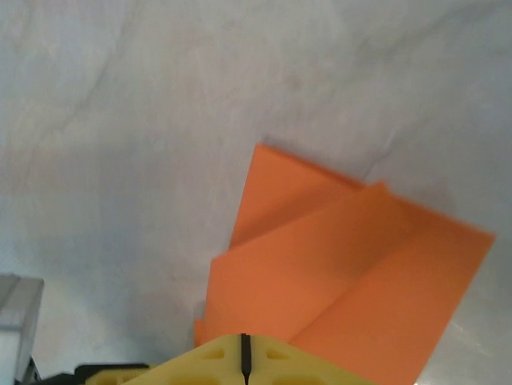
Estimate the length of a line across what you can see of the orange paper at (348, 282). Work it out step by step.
Actual size: about 9.7 cm
Edges: (230, 244), (450, 316)
Size in the image = sqrt((450 - 230)^2 + (316 - 244)^2) = 231 px
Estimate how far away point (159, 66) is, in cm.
20.4
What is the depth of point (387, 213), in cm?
12.0
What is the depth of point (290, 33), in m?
0.14
